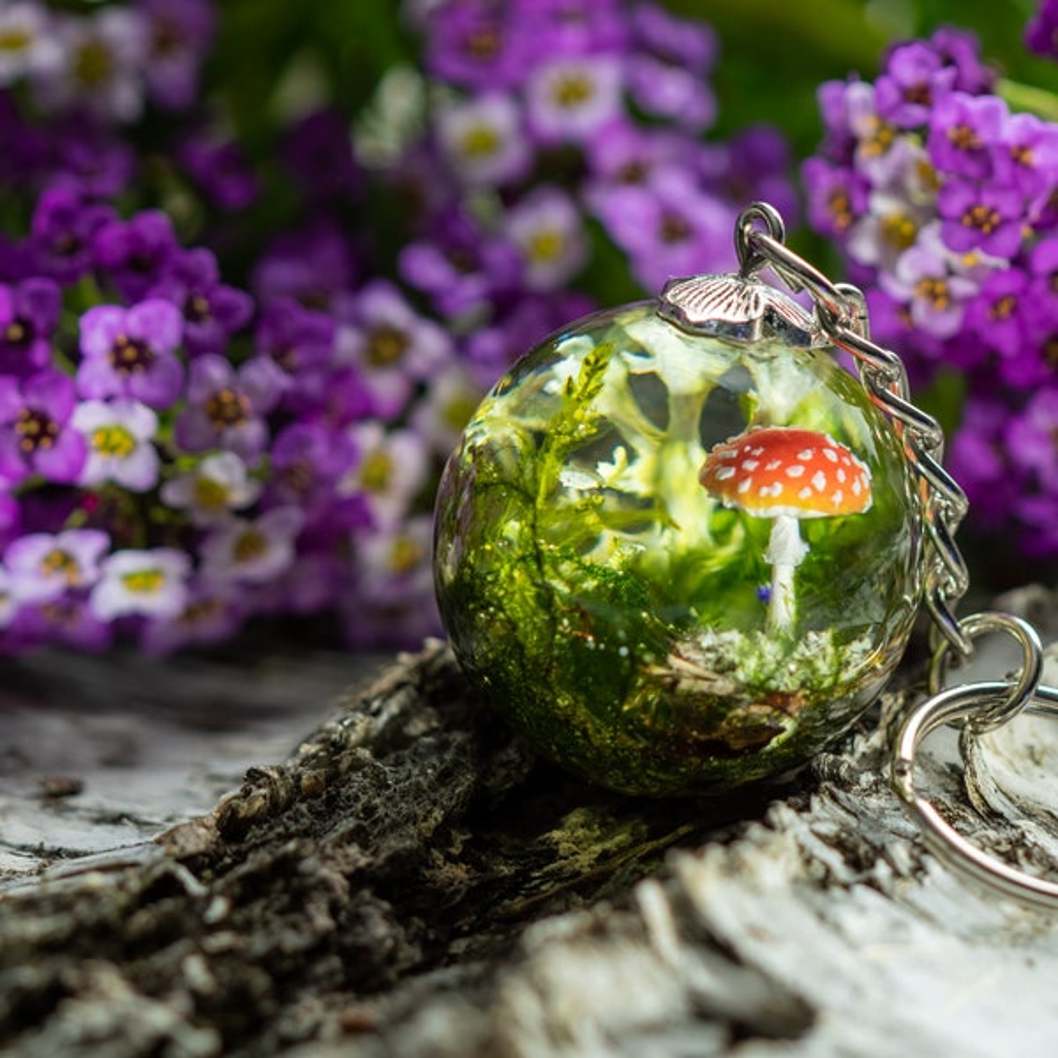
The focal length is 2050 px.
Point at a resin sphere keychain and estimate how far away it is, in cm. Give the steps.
Location: (679, 540)
Edge pixels: (626, 789), (748, 244)
Span in the image = √((748 − 626)² + (789 − 244)²) = 558 px
Real span ≈ 3.4 cm
Depth = focal length × real span ÷ span in the image = 2050 × 3.4 ÷ 558 = 12.5 cm
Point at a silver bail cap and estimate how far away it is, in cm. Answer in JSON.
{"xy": [741, 297], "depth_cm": 12.9}
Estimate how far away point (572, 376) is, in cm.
12.8
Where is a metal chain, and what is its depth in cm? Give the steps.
Location: (887, 397)
Edge pixels: (764, 203), (972, 648)
Span in the image = √((972 − 764)² + (648 − 203)²) = 491 px
Real span ≈ 3.2 cm
Depth = focal length × real span ÷ span in the image = 2050 × 3.2 ÷ 491 = 13.4 cm
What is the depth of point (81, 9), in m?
0.19
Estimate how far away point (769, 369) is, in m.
0.13
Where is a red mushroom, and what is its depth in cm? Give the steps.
Location: (787, 494)
Edge pixels: (783, 427), (789, 628)
Span in the image = √((789 − 783)² + (628 − 427)²) = 201 px
Real span ≈ 1.2 cm
Depth = focal length × real span ÷ span in the image = 2050 × 1.2 ÷ 201 = 12.2 cm
